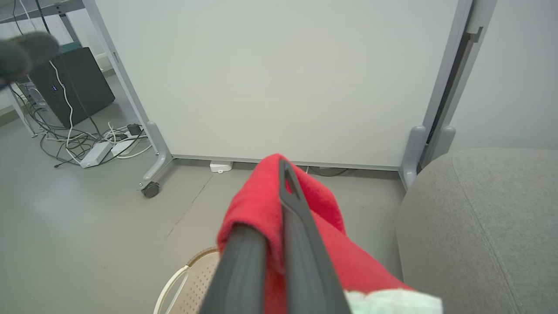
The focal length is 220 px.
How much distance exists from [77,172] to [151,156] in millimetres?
382

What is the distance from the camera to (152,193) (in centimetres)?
84.1

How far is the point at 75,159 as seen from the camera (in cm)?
113.8

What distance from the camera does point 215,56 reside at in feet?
2.054

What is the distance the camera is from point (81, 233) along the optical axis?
0.738 meters

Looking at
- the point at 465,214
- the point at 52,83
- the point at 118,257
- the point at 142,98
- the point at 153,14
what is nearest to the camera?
the point at 465,214

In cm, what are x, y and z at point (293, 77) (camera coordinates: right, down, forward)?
(4.8, -22.9, 61.5)

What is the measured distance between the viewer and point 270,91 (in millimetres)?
658

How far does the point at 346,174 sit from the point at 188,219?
0.612 metres

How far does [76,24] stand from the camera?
1.691m

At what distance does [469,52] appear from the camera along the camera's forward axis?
1.587ft

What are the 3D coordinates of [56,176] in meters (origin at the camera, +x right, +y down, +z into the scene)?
(-1.138, 0.106, 1.040)

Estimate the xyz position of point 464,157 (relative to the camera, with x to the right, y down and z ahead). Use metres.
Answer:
(0.328, 0.002, 0.360)

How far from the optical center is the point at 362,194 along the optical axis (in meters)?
0.751

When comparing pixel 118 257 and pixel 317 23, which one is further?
pixel 118 257

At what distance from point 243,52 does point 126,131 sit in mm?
1084

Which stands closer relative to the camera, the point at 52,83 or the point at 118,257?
the point at 118,257

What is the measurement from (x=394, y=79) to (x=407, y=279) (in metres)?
0.475

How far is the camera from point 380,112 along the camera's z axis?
2.047ft

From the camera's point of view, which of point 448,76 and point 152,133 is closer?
point 448,76

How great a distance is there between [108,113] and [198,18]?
5.360 ft

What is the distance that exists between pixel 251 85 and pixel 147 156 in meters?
0.774

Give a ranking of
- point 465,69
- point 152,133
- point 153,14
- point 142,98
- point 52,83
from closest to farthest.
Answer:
point 465,69, point 153,14, point 142,98, point 152,133, point 52,83
